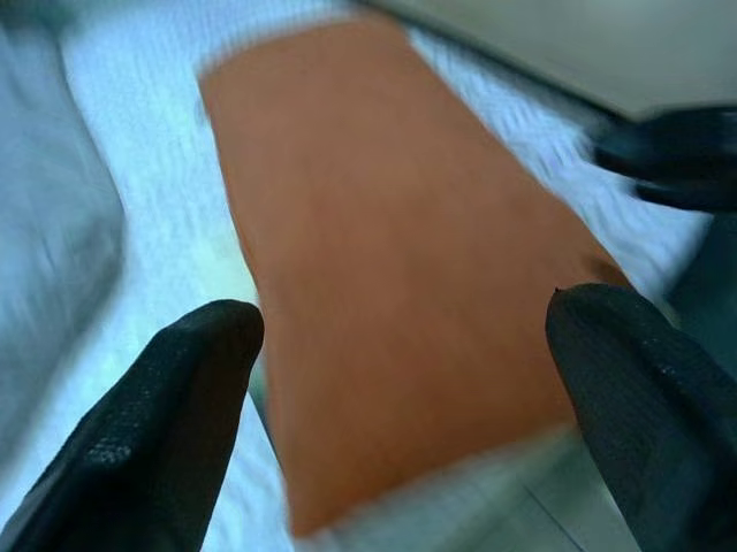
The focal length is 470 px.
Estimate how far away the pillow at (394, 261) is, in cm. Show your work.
Actual span: about 20.9 cm
Endpoints: (259, 292), (579, 221)
Apparent span = sqrt((579 - 259)^2 + (292 - 221)^2) = 328 px
Depth = focal length * actual span / apparent span = 470 * 20.9 / 328 = 29.9 cm
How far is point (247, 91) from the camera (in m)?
0.43
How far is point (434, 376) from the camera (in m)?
0.25
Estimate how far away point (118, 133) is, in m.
0.60
